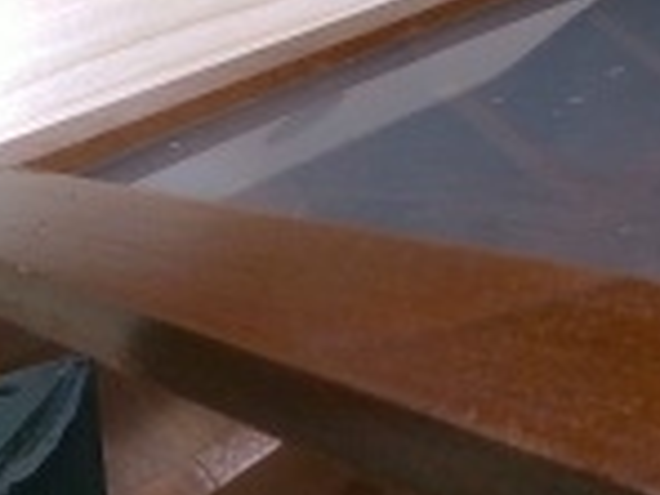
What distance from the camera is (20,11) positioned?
30.3cm

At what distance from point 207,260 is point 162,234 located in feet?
0.058

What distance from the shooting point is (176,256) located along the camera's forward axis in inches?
4.45

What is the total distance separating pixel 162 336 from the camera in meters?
0.097

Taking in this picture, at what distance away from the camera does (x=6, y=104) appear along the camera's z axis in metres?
0.274

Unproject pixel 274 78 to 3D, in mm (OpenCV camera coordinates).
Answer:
(-13, -39, 231)

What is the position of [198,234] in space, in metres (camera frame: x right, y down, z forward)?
(-0.016, -0.001, 0.121)

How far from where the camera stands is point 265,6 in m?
0.331

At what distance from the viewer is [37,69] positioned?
286 mm

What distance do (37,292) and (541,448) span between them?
0.255 ft

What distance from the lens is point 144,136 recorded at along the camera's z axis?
0.690ft

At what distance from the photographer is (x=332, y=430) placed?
0.078 metres

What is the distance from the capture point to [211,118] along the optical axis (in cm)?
21.7

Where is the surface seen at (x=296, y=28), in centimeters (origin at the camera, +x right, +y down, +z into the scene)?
(-1.1, -7.0, 32.6)

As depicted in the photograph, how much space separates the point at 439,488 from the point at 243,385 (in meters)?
0.024
